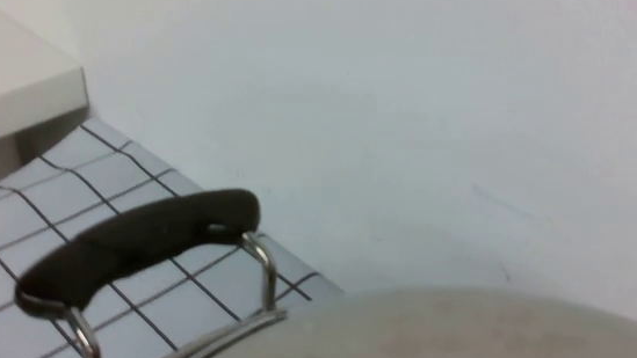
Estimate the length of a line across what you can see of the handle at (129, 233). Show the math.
Physical size ≈ 1.8 cm
Edges: (121, 215), (144, 268)
Size in pixels = √((144 - 121)² + (268 - 215)²) = 58 px
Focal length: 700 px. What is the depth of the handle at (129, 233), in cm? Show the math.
Depth = focal length · physical size / size in pixels = 700 · 1.8 / 58 = 21.7 cm
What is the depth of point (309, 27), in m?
0.34
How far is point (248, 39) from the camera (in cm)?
38.7
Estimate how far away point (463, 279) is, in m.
0.34
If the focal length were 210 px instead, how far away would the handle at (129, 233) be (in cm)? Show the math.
Depth = focal length · physical size / size in pixels = 210 · 1.8 / 58 = 6.5 cm
